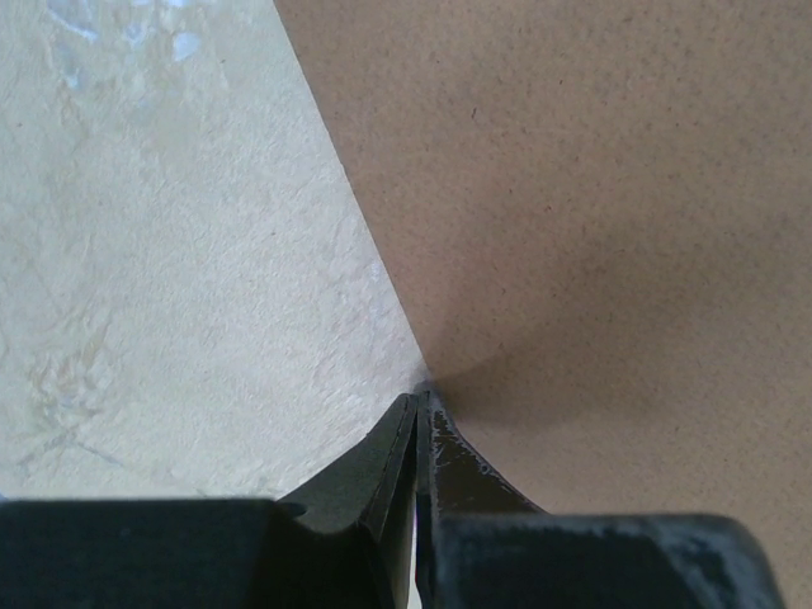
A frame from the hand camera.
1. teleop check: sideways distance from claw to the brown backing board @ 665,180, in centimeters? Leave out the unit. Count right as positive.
5.0
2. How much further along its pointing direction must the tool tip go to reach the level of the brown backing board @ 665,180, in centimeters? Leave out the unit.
1.0
